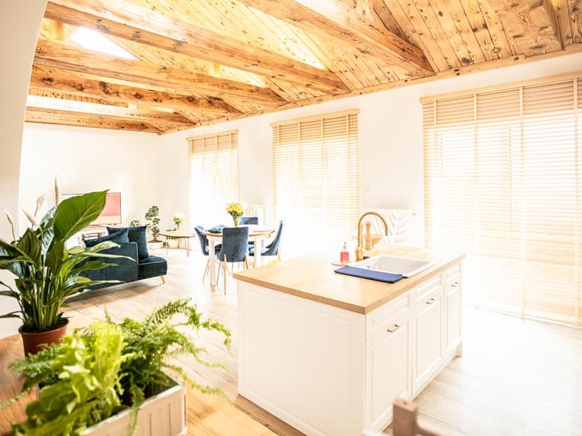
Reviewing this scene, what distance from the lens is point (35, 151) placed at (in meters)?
7.30

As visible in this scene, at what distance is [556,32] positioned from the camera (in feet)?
11.3

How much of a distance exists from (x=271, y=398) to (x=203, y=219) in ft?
20.1

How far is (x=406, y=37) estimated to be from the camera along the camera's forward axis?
4066mm

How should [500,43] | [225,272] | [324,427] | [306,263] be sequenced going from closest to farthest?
[324,427] → [306,263] → [500,43] → [225,272]

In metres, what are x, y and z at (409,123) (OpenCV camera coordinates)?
(1.48, -1.18, 4.71)

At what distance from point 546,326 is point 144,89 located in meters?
6.21

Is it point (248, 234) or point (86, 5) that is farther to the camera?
point (248, 234)

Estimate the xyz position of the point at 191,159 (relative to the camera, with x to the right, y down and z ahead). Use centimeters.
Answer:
(-216, -126, 811)

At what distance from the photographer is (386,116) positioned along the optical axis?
194 inches

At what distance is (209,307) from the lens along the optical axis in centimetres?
434

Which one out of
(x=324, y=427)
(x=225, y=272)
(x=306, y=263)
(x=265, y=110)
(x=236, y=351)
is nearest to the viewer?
(x=324, y=427)

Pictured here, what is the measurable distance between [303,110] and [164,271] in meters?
3.24

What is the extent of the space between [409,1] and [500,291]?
3153 mm

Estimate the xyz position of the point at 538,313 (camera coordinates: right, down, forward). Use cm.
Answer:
(256, 99, 391)

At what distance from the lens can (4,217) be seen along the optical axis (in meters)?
1.69

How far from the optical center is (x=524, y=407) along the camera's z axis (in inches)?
94.5

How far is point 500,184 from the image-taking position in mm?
4066

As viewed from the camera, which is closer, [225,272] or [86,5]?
[86,5]

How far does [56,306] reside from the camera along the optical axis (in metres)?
1.30

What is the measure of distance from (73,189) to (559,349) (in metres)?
8.43

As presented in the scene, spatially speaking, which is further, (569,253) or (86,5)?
(569,253)

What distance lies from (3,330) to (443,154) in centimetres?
433
